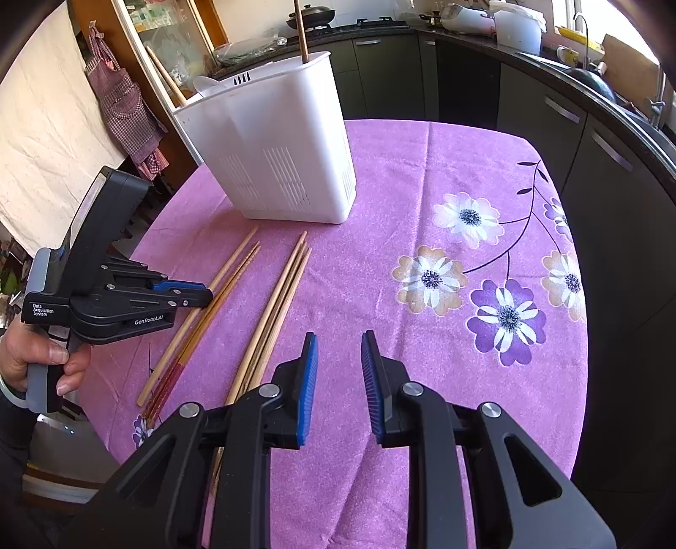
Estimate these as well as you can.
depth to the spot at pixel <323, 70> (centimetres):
13.9
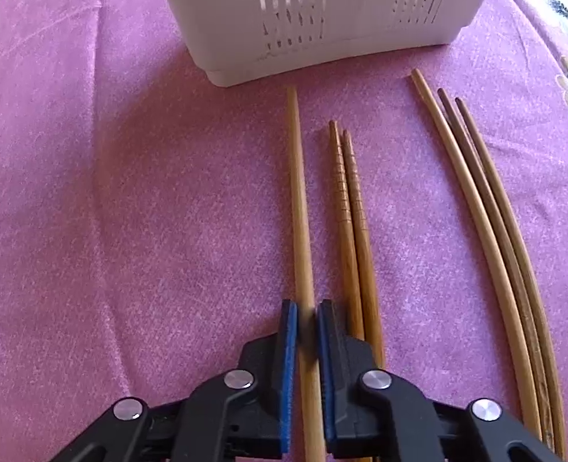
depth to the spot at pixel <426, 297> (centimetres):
12.7
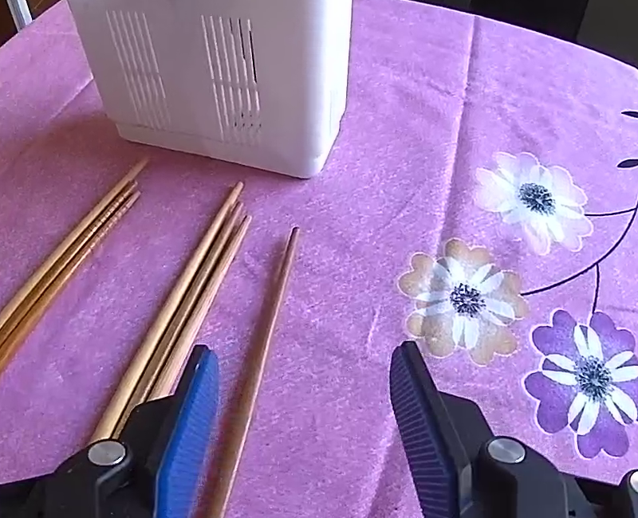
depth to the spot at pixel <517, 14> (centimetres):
108.8
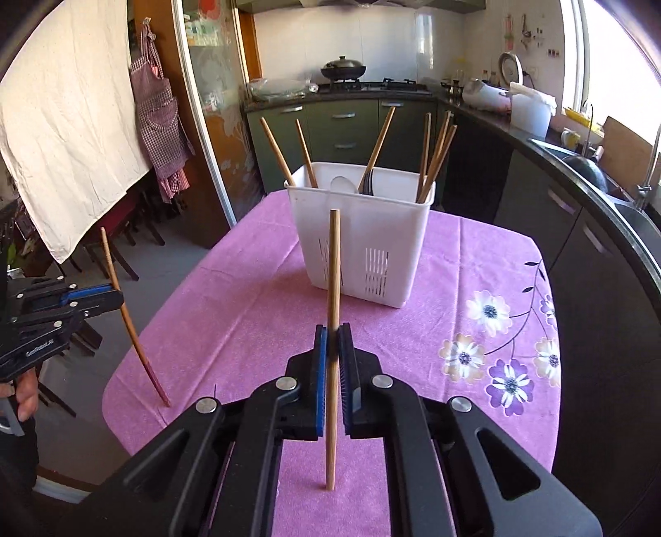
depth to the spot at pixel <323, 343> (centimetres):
11.0
